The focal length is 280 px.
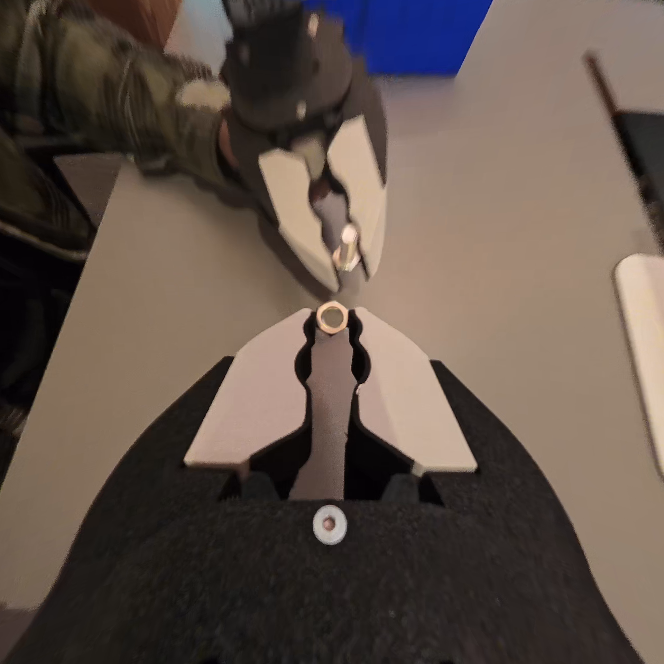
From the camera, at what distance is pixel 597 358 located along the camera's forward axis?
25.3cm

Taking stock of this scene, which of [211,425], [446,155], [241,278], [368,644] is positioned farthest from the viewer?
[446,155]

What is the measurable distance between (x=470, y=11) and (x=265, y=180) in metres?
0.349

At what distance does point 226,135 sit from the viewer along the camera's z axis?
220 mm

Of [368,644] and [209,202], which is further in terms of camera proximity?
[209,202]

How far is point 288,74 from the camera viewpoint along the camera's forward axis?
15.9cm

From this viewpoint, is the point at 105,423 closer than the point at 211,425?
No

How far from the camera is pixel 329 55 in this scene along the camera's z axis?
0.517 ft

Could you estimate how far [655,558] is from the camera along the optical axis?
0.669 feet

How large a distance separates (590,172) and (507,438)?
0.423m

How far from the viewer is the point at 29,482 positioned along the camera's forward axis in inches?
8.05

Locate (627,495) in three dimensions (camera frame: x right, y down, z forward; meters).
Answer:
(0.230, 0.127, 0.217)

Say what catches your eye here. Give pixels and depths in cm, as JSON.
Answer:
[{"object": "plaid sleeve", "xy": [108, 90], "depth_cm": 25.5}, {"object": "hex nut", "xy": [331, 320], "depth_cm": 14.1}, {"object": "blue bin", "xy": [413, 32], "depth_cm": 32.4}, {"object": "bolt", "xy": [347, 251], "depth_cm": 16.1}]

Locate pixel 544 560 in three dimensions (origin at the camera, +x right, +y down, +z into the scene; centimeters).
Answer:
(3.7, 4.0, 4.9)

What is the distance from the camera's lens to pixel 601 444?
0.228 meters

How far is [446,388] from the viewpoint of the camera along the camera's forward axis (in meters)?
0.084

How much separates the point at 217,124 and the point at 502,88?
382mm

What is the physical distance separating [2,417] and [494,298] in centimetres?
47.7
